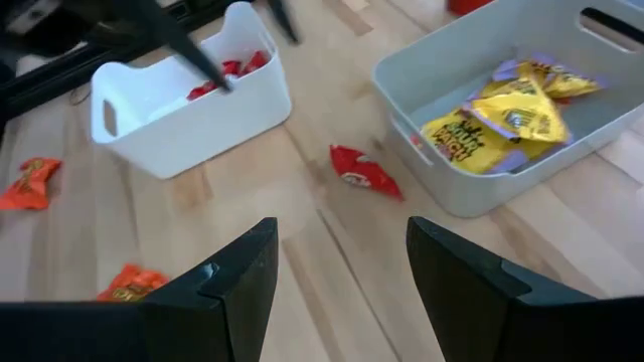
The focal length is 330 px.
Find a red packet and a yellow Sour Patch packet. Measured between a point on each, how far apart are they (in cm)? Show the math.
Red packet: pixel (358, 170), depth ≈ 29.4 cm
Yellow Sour Patch packet: pixel (513, 106), depth ≈ 25.5 cm
Offset in the image plane ≈ 12.7 cm
Depth offset = 29.4 − 25.5 = 3.9 cm
Distance = √(offset in the image plane² + depth offset²) = √(12.7² + 3.9²) = 13.3 cm
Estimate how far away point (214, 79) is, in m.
0.152
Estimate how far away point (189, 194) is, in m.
0.347
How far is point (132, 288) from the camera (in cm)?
28.2
